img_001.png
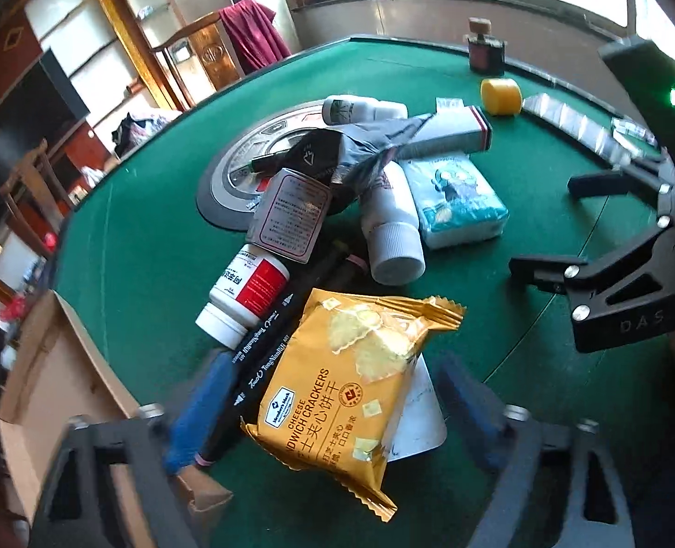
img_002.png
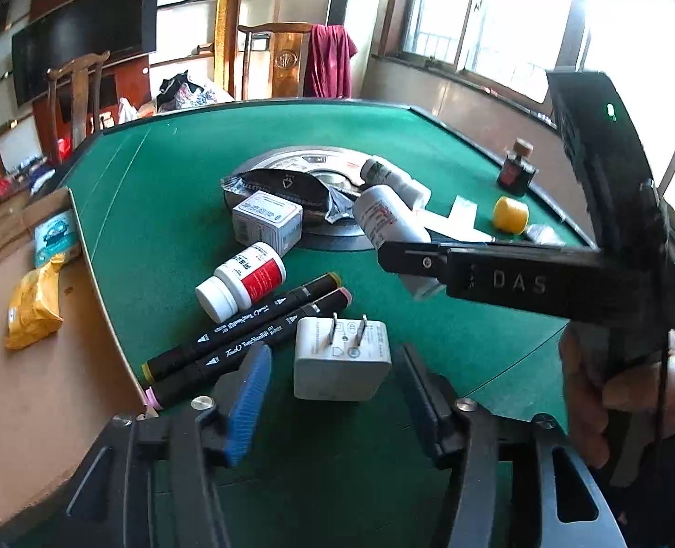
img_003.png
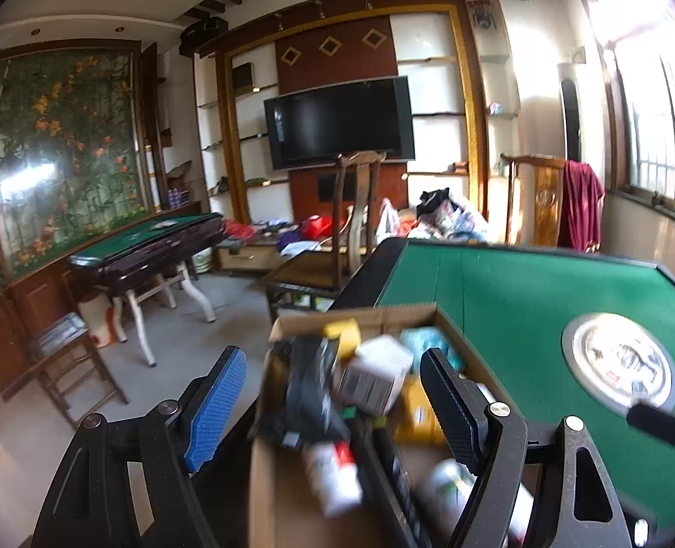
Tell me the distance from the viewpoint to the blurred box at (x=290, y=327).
The camera is 33.9 cm from the blurred box at (x=290, y=327).

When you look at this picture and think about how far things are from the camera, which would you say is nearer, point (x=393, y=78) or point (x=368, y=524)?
Point (x=368, y=524) is in front.

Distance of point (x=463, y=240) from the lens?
Approximately 69.5 cm.

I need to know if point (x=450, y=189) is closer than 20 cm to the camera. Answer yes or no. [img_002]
no

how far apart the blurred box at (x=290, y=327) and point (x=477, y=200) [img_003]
Estimated: 215.2 cm.

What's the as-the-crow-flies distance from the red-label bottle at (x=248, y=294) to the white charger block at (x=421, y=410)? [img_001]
Somewhere around 10.2 cm.

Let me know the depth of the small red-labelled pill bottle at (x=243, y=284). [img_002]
Its depth is about 17.5 cm.

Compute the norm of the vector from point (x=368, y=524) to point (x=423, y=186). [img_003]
Straight line: 235.2 cm.

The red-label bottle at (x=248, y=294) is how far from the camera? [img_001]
About 14.6 cm.

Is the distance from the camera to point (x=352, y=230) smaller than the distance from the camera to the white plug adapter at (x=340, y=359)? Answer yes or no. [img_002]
no

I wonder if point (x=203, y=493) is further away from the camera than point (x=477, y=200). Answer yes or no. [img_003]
no

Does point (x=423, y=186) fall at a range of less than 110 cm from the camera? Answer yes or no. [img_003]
no

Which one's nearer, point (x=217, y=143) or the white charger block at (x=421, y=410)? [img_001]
Looks like the white charger block at (x=421, y=410).

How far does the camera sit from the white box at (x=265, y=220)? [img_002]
The white box at (x=265, y=220) sits about 20.6 cm away.

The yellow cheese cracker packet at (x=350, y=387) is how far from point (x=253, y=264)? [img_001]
About 9.2 cm, straight-line.

